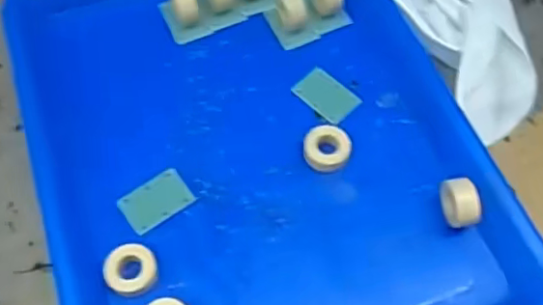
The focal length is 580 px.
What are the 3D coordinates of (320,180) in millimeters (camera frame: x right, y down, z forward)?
(30, 18, 359)

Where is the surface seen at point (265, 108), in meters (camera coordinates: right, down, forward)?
(-0.004, -0.029, 0.383)

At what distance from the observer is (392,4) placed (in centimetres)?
39.1

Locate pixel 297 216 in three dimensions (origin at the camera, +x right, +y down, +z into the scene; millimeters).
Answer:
(15, 39, 348)

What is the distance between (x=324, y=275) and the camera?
0.334 metres

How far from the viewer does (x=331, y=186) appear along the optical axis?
0.357m

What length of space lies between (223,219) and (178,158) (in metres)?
0.050

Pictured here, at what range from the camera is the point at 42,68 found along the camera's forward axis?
0.369 metres

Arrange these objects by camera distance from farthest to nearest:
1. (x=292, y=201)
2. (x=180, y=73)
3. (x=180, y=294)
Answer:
(x=180, y=73) > (x=292, y=201) > (x=180, y=294)

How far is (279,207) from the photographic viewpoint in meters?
0.350

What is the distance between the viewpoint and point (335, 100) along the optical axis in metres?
0.384

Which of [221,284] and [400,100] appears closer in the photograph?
[221,284]

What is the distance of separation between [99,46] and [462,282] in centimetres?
27.6

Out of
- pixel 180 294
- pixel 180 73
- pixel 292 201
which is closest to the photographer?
pixel 180 294

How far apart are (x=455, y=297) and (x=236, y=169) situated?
0.490 ft

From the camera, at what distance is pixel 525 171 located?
14.40 inches

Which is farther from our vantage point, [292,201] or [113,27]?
[113,27]

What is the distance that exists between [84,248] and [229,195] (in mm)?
89

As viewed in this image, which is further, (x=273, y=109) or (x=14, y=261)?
(x=273, y=109)

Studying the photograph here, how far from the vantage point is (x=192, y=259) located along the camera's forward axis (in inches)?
13.09

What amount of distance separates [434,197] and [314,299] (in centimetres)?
9.7

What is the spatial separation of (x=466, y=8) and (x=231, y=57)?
16.9 cm

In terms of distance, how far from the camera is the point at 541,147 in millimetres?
371
